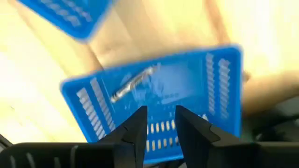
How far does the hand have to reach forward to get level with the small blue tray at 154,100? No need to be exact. 8 cm
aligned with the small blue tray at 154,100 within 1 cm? no
